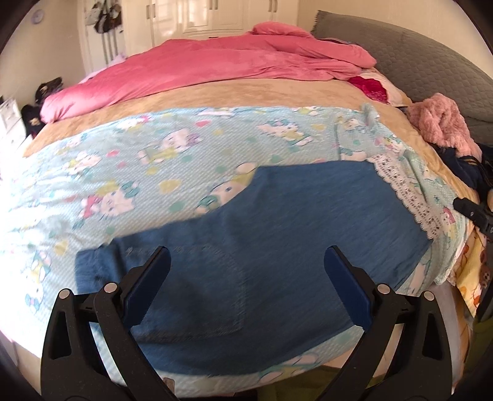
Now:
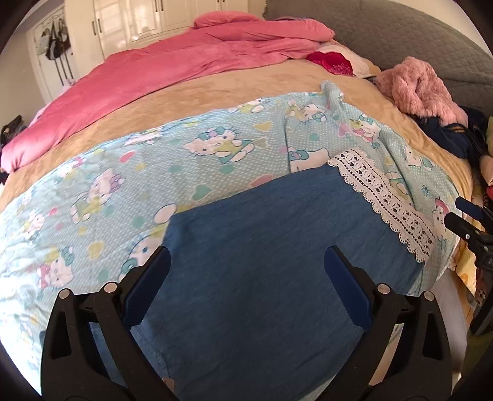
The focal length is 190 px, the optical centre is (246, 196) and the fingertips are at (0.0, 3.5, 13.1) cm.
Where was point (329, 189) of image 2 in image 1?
[368, 175]
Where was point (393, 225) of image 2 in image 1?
[410, 209]
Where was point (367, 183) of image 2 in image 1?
[393, 178]
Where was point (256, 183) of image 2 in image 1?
[317, 161]
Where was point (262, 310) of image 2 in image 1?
[327, 240]
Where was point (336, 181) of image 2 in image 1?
[373, 172]
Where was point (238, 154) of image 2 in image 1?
[301, 141]
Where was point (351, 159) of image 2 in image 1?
[383, 160]
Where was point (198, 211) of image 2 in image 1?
[280, 168]
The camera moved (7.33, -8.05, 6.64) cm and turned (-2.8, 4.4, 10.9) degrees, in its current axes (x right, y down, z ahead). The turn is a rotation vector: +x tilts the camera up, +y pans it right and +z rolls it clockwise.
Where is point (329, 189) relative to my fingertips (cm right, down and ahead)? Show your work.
Match in image 1: (368, 175)
Lens distortion: too large to triangulate
Depth by eye ~ 23.6 cm
Right of the camera ~ 11.1 cm
Down from the camera ~ -0.9 cm
Offset = (right, down, depth) - fingertips = (11.1, -0.9, 23.6) - (0.0, 3.5, 13.1) = (11.1, -4.4, 10.5) cm
Is that point where the fingertips would close? no
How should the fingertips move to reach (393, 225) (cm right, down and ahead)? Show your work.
Match in image 1: (410, 209)
Lens distortion: too large to triangulate
Depth by eye ~ 19.4 cm
Right of the camera ~ 19.4 cm
Down from the camera ~ 3.8 cm
Offset = (right, down, depth) - fingertips = (19.4, 3.8, 19.4) - (0.0, 3.5, 13.1) = (19.4, 0.3, 6.3) cm
Is that point where the fingertips would close? no
